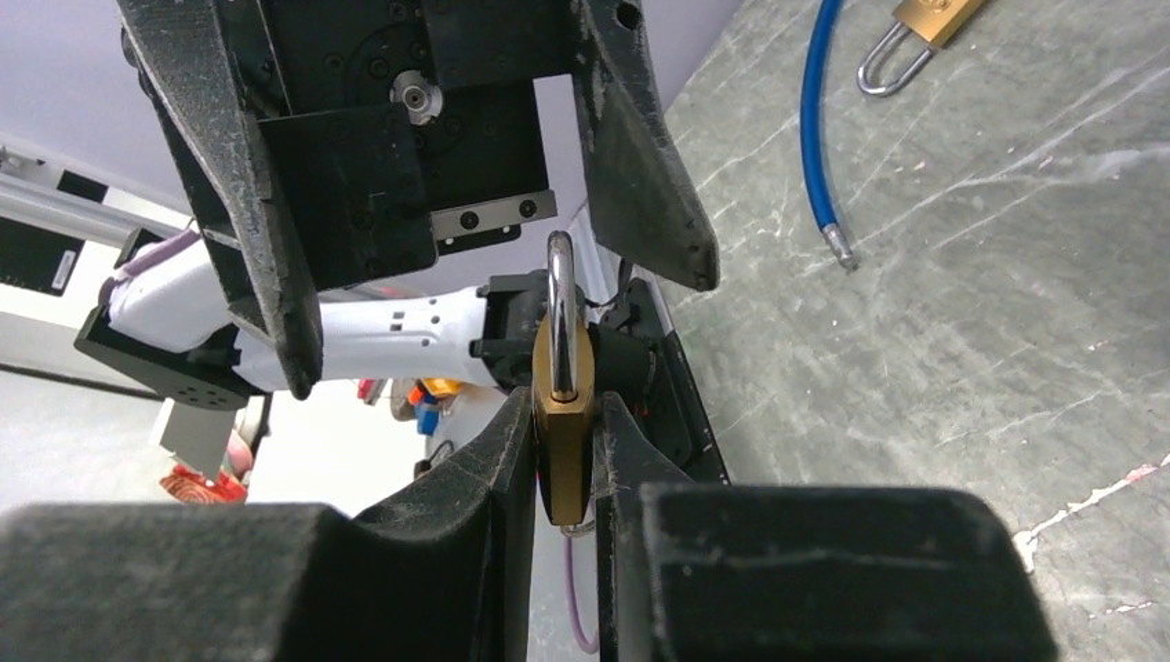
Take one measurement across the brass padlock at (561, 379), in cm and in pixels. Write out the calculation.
Actual size ≈ 1.2 cm
Edges: (533, 379), (593, 379)
Apparent size = 593 − 533 = 60 px
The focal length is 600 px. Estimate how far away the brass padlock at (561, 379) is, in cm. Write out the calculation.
Depth = focal length × actual size / apparent size = 600 × 1.2 / 60 = 12.0 cm
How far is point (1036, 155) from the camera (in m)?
0.29
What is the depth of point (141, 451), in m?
2.60
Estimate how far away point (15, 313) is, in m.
2.50
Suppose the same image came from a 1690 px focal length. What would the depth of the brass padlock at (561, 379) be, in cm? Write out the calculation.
Depth = focal length × actual size / apparent size = 1690 × 1.2 / 60 = 33.8 cm
